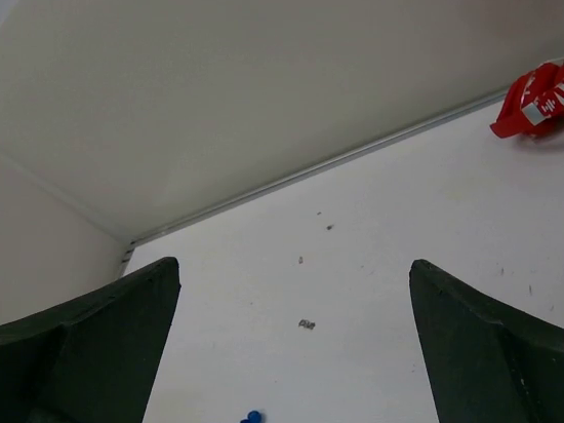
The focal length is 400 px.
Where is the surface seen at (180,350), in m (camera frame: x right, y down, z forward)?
(-0.170, 0.234, 0.686)

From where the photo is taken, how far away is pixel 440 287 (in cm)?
11.2

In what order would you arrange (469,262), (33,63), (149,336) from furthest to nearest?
(33,63) → (469,262) → (149,336)

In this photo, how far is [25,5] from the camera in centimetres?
64.5

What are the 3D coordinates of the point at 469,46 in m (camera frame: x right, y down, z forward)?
(0.281, -0.248, 0.587)

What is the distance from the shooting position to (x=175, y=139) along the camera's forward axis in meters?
0.810

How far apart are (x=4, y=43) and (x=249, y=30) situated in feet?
1.389

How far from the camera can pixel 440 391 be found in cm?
11.2

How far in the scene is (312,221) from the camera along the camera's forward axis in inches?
27.13

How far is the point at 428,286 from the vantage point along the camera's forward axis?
12.4 cm

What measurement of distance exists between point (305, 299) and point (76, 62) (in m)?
0.555

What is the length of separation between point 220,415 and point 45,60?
647 millimetres

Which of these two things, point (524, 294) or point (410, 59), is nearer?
point (524, 294)

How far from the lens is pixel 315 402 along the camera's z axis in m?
0.479

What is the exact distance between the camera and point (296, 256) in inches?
25.97

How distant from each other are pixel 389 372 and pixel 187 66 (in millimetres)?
559

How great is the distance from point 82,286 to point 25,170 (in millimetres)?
296

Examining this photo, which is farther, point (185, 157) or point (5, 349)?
point (185, 157)

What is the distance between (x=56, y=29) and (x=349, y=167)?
529mm

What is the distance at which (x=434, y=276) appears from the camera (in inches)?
4.73

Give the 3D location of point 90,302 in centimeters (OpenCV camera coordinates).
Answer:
(-4.7, 2.2, 10.1)

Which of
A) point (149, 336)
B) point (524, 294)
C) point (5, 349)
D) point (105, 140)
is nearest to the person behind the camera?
point (5, 349)

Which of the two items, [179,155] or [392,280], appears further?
[179,155]
